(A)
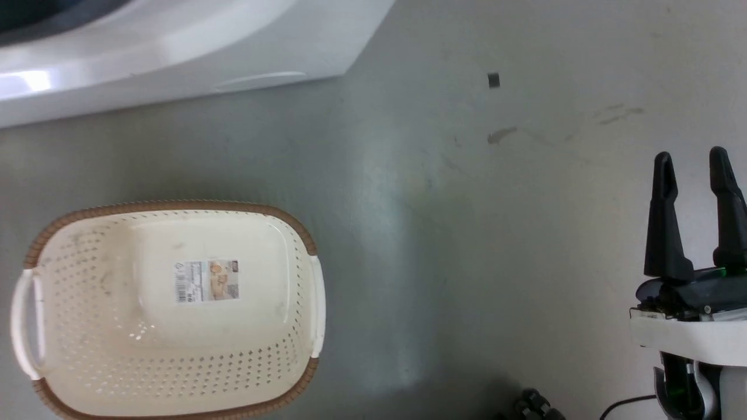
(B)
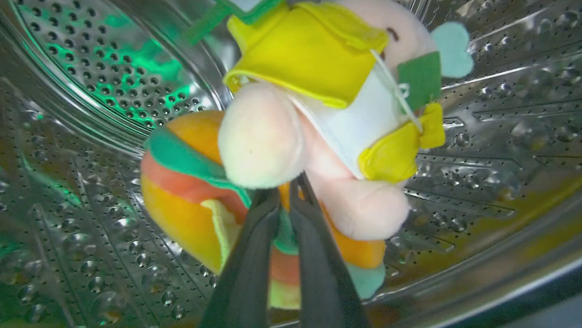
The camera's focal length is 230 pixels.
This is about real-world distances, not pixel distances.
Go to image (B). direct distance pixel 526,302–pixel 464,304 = 1.0 inches.
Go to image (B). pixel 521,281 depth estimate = 3.9 inches.
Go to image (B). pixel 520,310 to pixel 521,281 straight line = 0.5 inches.
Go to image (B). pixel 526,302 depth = 3.7 inches.
